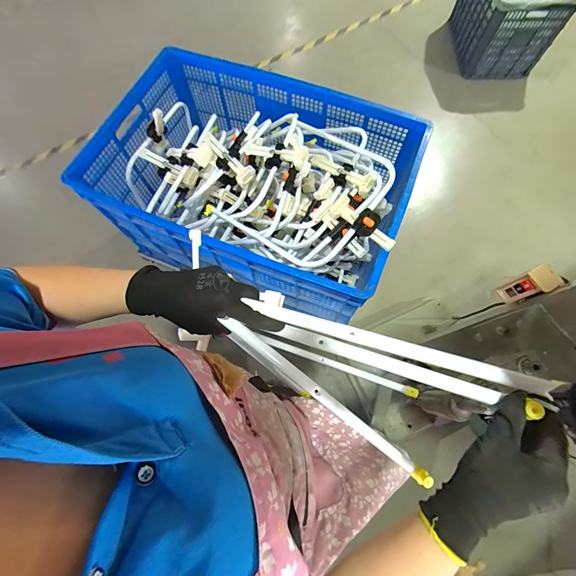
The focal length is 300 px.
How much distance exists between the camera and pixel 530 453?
27.8 cm

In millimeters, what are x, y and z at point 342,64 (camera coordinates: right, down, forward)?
(318, -1305, 1749)

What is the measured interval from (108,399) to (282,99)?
1.212 meters

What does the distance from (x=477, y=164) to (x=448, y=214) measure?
360mm

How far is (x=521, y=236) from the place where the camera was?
5.465 ft

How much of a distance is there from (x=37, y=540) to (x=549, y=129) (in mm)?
2593

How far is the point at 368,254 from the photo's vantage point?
3.973ft

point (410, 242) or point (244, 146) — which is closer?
point (244, 146)

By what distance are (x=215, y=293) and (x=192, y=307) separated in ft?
0.103

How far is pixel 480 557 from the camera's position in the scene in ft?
3.796

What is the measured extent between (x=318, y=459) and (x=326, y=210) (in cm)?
62.2

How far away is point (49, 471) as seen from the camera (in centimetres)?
15.9

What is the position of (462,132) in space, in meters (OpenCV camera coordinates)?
(1.006, -0.898, 1.732)

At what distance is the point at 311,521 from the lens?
1.461 ft

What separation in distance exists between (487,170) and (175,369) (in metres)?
2.068

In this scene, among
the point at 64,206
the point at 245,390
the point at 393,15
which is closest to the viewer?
the point at 245,390

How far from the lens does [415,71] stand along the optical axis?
6.558ft

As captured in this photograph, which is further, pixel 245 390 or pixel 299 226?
pixel 299 226

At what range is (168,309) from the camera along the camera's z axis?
0.344m

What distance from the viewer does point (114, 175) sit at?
1097mm

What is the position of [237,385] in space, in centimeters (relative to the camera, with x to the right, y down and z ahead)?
(-4.9, 9.4, 28.8)

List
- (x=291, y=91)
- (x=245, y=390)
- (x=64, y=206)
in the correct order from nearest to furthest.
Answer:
(x=245, y=390) → (x=291, y=91) → (x=64, y=206)

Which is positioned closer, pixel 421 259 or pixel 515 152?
pixel 421 259
